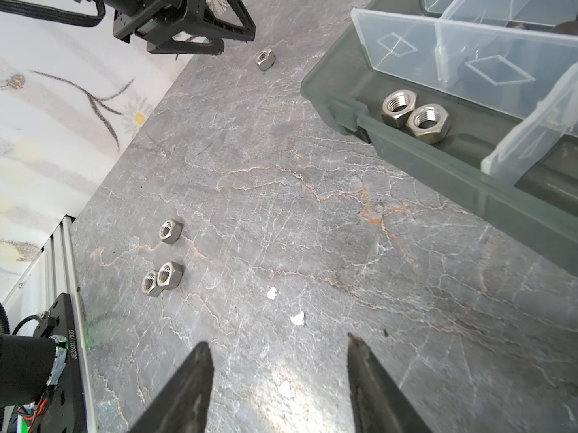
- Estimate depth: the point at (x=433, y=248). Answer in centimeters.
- 16.6 cm.
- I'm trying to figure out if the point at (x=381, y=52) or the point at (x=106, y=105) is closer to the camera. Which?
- The point at (x=381, y=52).
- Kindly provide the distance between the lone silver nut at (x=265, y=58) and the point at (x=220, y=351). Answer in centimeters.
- 31.6 cm.
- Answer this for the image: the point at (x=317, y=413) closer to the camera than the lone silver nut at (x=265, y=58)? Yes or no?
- Yes.
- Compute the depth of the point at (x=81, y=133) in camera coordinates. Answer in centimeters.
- 48.9 cm.
